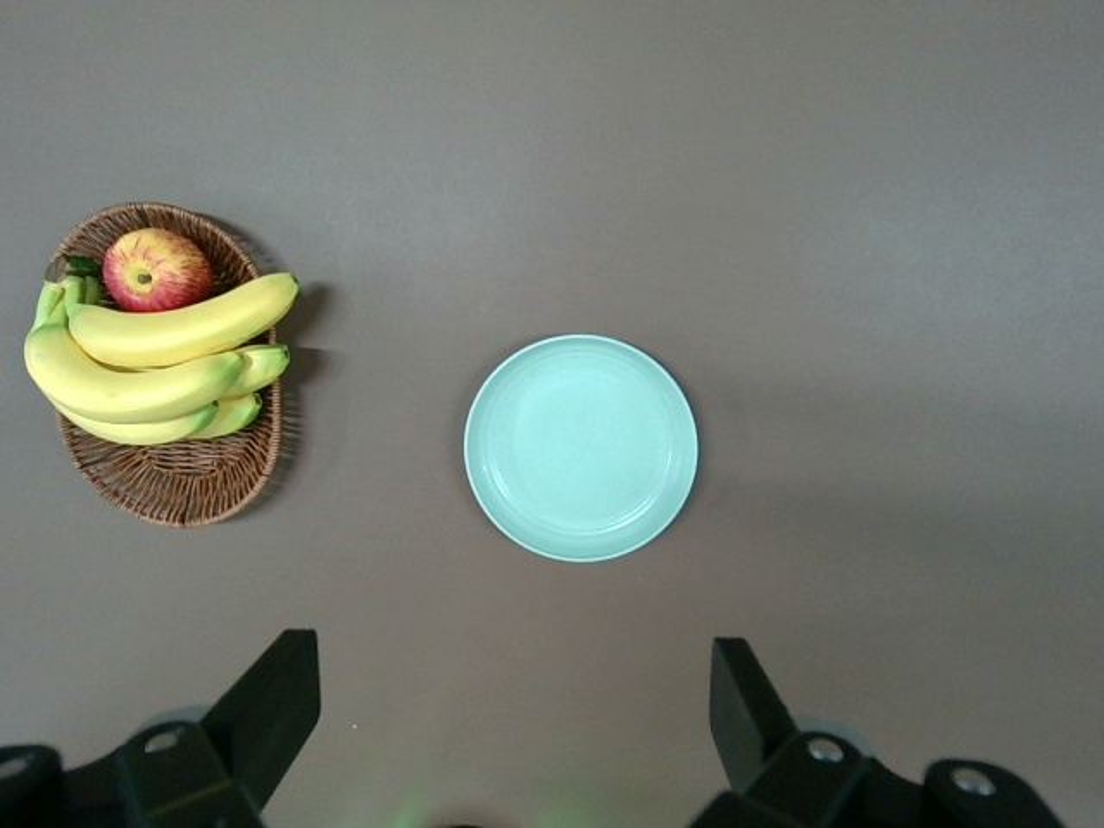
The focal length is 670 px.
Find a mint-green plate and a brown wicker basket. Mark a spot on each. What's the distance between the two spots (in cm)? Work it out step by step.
Mint-green plate: pixel (580, 435), depth ≈ 58.9 cm
Brown wicker basket: pixel (190, 482), depth ≈ 61.3 cm
Difference in the image plane ≈ 36.1 cm
Depth difference = 61.3 − 58.9 = 2.4 cm
Total distance = √(difference in the image plane² + depth difference²) = √(36.1² + 2.4²) = 36.2 cm
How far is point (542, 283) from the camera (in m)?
0.569
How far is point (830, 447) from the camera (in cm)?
58.0
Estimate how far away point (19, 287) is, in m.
0.596
